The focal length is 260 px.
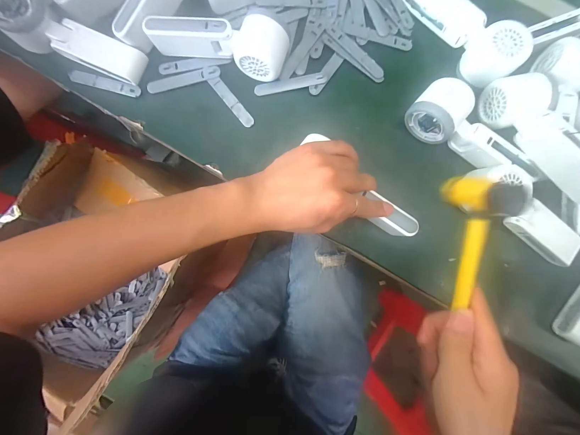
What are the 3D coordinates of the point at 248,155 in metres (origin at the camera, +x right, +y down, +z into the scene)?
(-0.054, -0.081, 0.334)

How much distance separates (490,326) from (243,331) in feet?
1.085

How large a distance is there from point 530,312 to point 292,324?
0.333 m

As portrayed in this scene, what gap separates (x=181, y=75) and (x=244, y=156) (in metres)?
0.134

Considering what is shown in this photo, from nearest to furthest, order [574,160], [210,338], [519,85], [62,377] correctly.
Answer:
[574,160], [519,85], [210,338], [62,377]

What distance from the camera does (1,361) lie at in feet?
0.597

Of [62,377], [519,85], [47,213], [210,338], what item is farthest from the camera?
[62,377]

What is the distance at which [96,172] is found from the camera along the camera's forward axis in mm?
549

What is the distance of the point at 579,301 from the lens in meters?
0.319

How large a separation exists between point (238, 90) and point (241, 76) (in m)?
0.018

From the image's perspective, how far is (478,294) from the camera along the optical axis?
9.08 inches

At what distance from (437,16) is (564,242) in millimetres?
324

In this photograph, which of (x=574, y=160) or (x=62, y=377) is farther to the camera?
(x=62, y=377)

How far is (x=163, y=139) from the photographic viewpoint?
32.5 cm

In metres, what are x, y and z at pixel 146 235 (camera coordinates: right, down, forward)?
(-0.136, 0.017, 0.244)

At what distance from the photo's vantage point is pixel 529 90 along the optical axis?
29.1 centimetres

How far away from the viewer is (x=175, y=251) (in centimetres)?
24.2

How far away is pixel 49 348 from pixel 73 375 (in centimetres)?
8.7

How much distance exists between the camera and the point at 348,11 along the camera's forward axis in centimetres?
33.4

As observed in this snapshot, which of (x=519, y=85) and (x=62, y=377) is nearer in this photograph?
(x=519, y=85)

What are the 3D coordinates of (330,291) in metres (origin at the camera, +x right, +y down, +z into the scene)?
(0.067, 0.122, 0.423)

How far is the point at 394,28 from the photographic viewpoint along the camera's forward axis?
1.108 ft

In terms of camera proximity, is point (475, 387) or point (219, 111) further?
point (219, 111)
